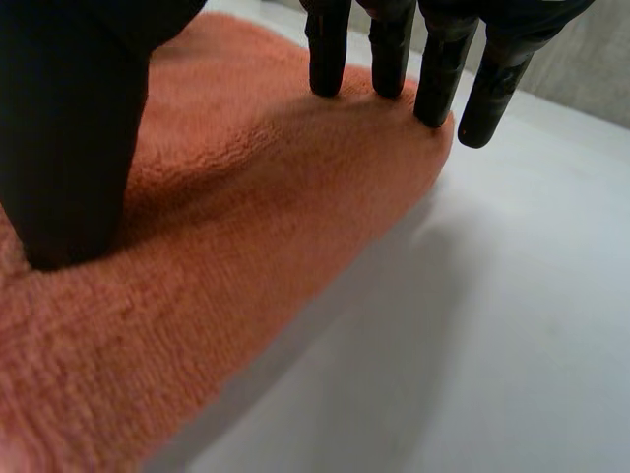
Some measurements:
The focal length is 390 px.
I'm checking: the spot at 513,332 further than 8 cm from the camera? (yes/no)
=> Yes.
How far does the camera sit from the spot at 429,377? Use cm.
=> It's about 12.5 cm away.
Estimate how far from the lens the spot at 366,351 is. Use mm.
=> It's roughly 129 mm from the lens.
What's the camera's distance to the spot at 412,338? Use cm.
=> Approximately 13.7 cm.
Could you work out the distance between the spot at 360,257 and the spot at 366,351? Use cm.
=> approx 4.8 cm
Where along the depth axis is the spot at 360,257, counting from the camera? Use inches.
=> 6.6 in from the camera.
